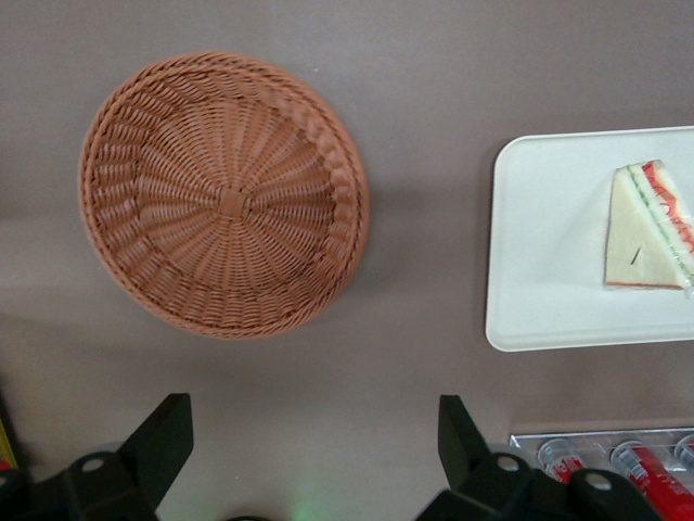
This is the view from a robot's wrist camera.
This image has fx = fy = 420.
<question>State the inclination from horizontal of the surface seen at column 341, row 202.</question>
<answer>About 58°.</answer>
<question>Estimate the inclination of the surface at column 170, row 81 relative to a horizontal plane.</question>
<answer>About 61°.</answer>
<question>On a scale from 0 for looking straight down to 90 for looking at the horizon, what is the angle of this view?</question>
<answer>About 19°.</answer>
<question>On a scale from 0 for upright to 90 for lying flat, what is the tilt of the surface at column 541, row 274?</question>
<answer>About 90°.</answer>
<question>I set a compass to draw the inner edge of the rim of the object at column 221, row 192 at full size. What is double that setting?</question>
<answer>About 27.4 centimetres.</answer>
